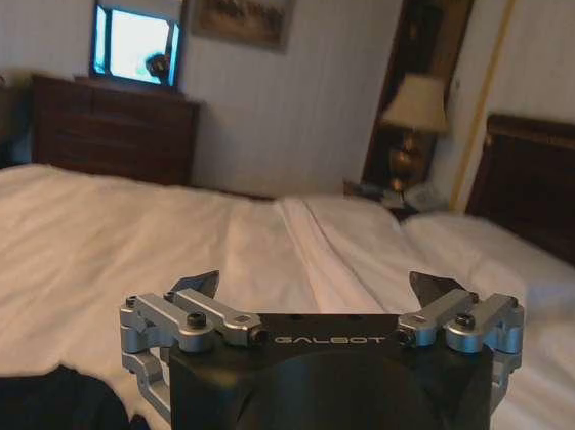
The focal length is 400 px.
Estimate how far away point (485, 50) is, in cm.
226.2
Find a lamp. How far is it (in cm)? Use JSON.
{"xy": [415, 106], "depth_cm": 234.6}
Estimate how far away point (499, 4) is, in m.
2.19
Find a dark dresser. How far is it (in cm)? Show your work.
Position in the image: (112, 128)
Endpoints: (32, 118), (195, 143)
Apparent size = sqrt((195 - 32)**2 + (143 - 118)**2) = 165 px
Physical size ~ 114.7 cm
Depth = focal length * physical size / apparent size = 400 * 114.7 / 165 = 278.1 cm
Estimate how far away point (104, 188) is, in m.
1.46
